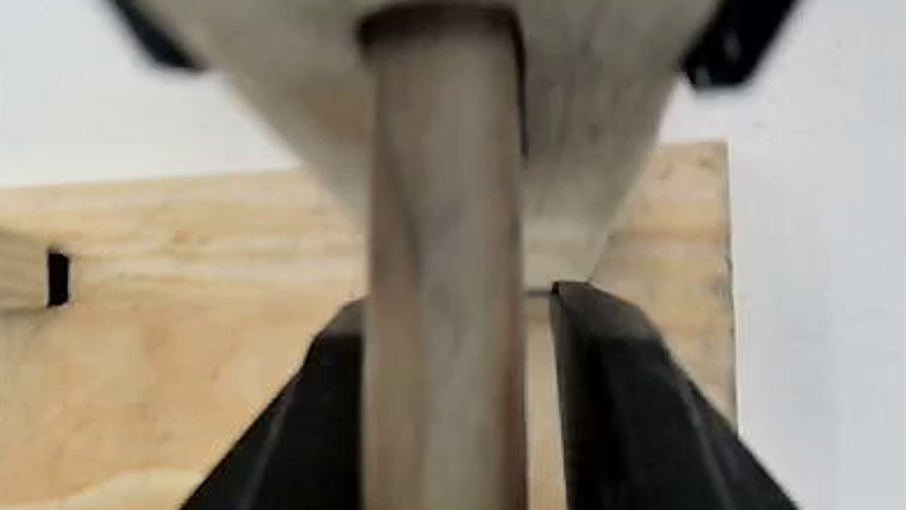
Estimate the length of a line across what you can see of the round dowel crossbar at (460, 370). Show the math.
Actual size ~ 1.3 cm
Opposite edges: (365, 372), (523, 370)
Size in the image = sqrt((523 - 365)**2 + (372 - 370)**2) = 158 px
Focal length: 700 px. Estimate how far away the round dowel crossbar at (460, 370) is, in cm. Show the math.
Distance from the camera = focal length * actual size / size in the image = 700 * 1.3 / 158 = 5.8 cm
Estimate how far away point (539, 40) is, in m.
0.064
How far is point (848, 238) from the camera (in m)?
0.171
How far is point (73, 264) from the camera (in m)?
0.190
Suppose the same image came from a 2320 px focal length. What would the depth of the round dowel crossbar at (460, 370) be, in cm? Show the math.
Distance from the camera = focal length * actual size / size in the image = 2320 * 1.3 / 158 = 19.1 cm
